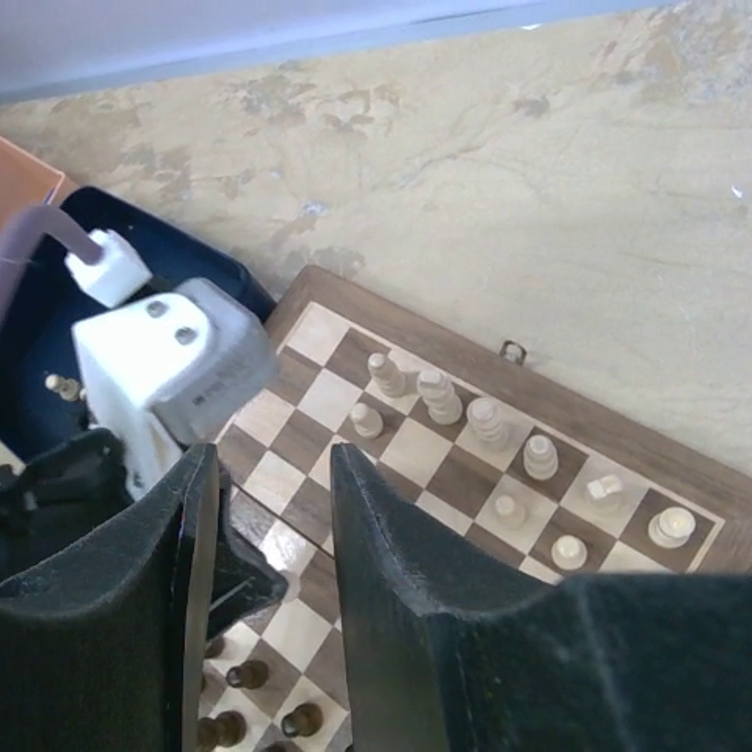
Q: Out of the dark blue tray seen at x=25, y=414 and the board seen at x=334, y=325, which is closer to the end effector?
A: the board
